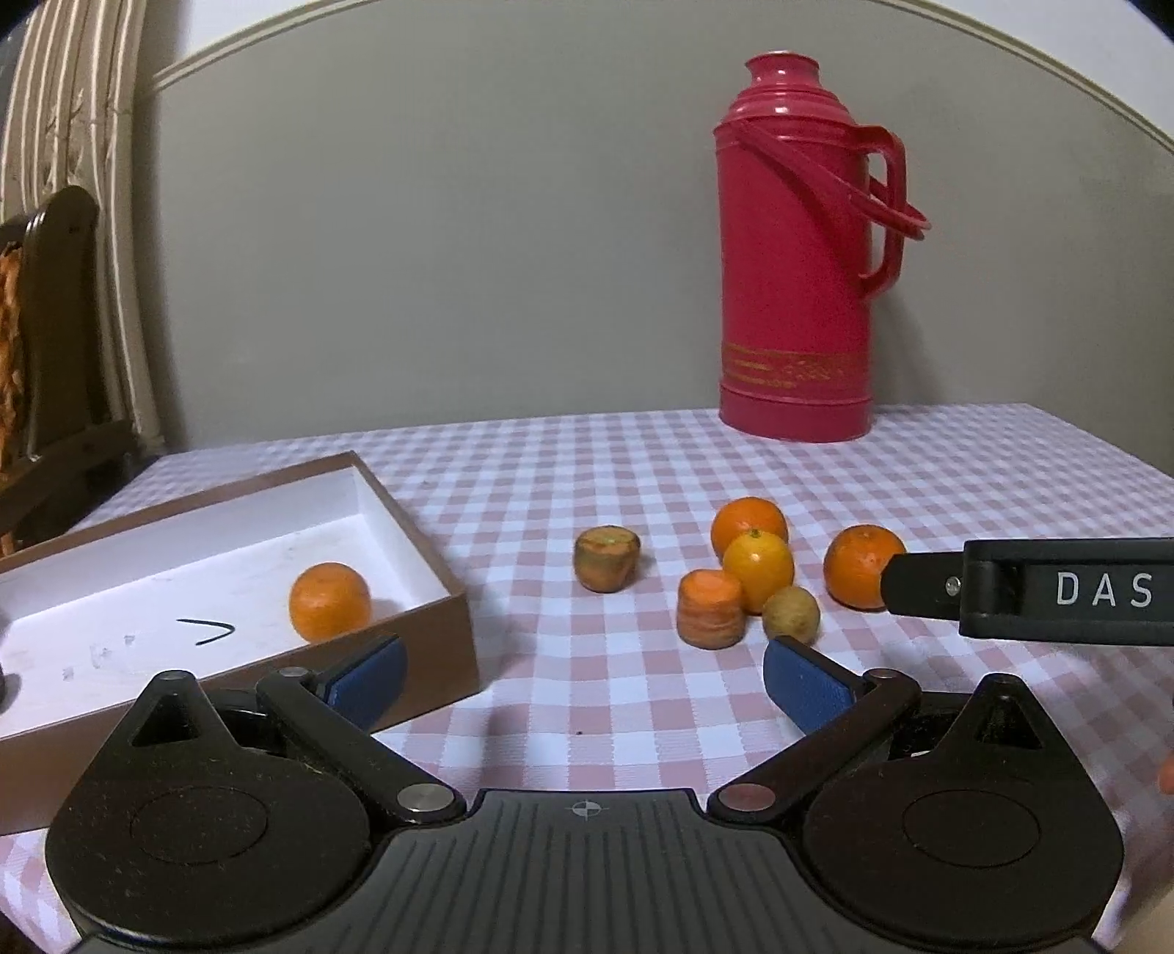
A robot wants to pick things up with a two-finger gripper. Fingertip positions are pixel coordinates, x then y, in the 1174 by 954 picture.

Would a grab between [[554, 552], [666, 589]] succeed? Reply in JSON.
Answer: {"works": true}

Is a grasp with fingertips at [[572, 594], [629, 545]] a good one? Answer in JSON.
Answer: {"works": true}

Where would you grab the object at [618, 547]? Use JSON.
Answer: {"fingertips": [[553, 572], [660, 567]]}

